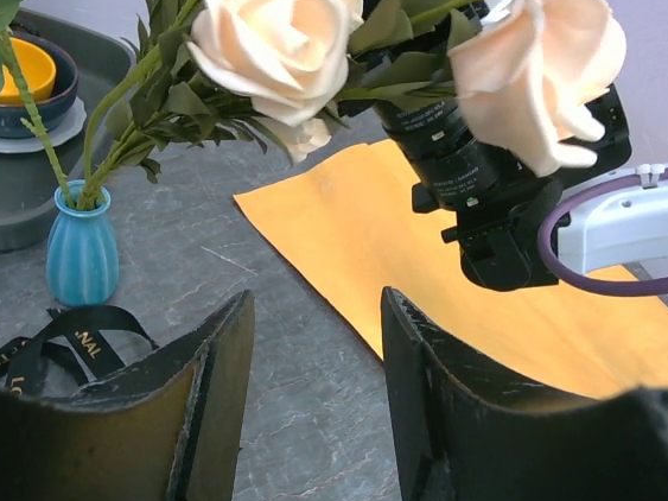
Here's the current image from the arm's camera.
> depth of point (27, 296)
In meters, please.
I'd estimate 0.41 meters.
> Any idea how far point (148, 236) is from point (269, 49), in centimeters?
Best guess: 39 centimeters.
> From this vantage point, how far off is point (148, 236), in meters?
Close to 0.50 meters.
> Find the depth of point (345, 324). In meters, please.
Maybe 0.52 meters.
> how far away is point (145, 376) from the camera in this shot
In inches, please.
3 inches or so.
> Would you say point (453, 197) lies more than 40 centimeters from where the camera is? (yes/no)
no
